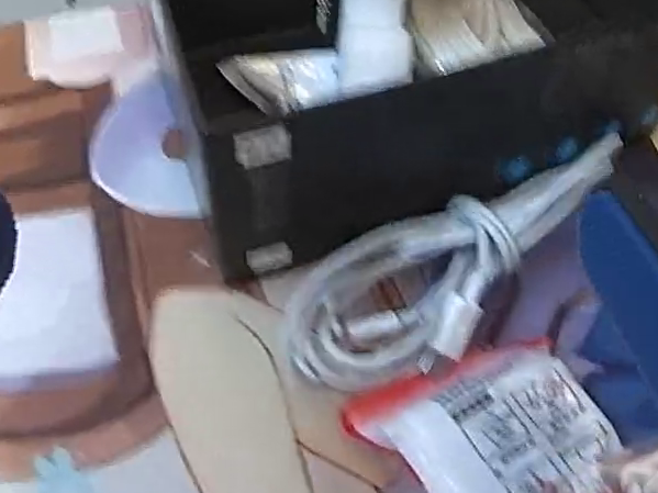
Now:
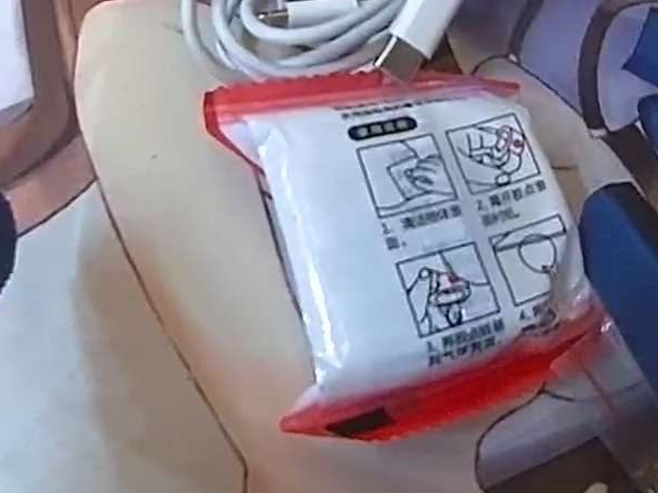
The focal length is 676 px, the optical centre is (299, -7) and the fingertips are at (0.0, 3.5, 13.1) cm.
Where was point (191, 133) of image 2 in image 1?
[252, 402]
